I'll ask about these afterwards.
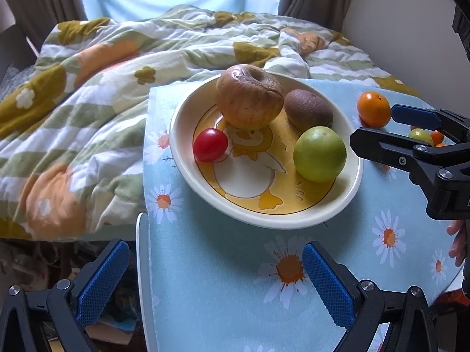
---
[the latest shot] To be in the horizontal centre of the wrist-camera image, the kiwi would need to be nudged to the left.
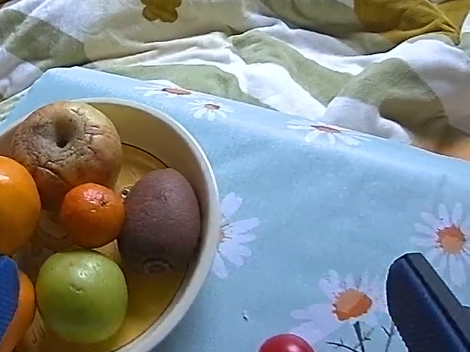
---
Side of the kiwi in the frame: left.
